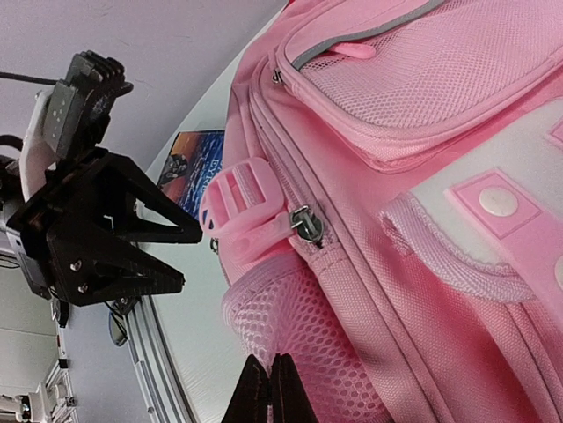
how far away is pixel column 179, row 278 from the camera in this shot
In mm, please.
Answer: I'd estimate 162 mm.
How far is pixel column 288, row 148 located from pixel column 164, row 137, in mm?
Answer: I'd say 532 mm.
Which one is more in the foreground, pixel column 121, row 228 or pixel column 163, row 149?
Answer: Pixel column 121, row 228.
Looking at this photo, what's the depth of pixel column 288, row 148, in mm?
Answer: Depth: 141 mm.
the camera and pixel column 164, row 137 less than 250 mm apart?
Answer: No
Does pixel column 322, row 382 lie farther from the camera than pixel column 212, row 333?
Answer: No
